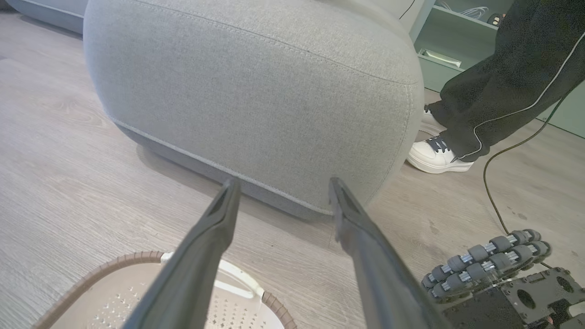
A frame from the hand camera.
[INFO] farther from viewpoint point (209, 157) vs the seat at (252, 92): Point (209, 157).
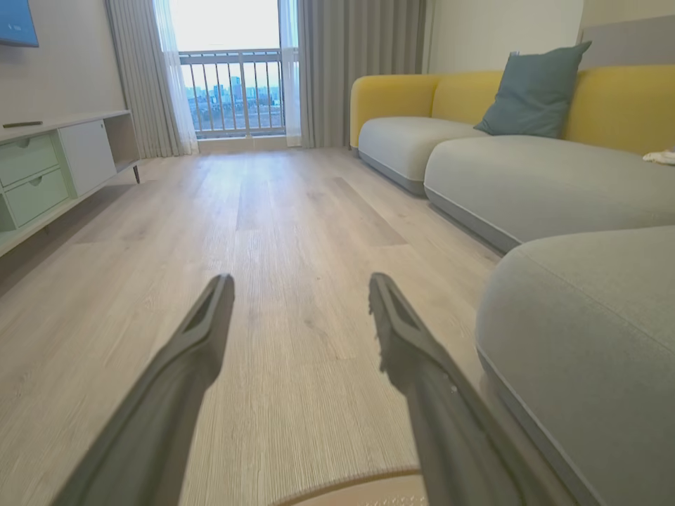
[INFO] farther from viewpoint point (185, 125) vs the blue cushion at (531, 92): Point (185, 125).
